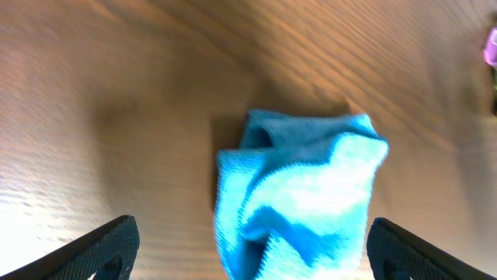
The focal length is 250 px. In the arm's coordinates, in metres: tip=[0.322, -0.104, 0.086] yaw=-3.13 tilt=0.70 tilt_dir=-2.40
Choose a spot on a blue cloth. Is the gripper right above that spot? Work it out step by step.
Blue cloth: pixel (297, 174)
Where the gripper would land: (176, 186)
Error right in the image ≈ 0.070 m
Error up in the image ≈ 0.010 m
Image right, in the arm's axes = (cos(yaw), sin(yaw)) = (cos(-3.13), sin(-3.13)) = (-1.000, -0.012)
Image up, in the arm's axes = (-sin(yaw), cos(yaw)) = (0.012, -1.000)
Move = error right · image right + error up · image up = 0.070 · (-1.000, -0.012) + 0.010 · (0.012, -1.000) = (-0.070, -0.011) m
New position = tip + move = (0.322, -0.104) + (-0.070, -0.011) = (0.252, -0.115) m
Length of the move = √((-0.070)² + (-0.011)²) = 0.071 m
Lined up (within 0.02 m)? 0.071 ≥ 0.02, so no
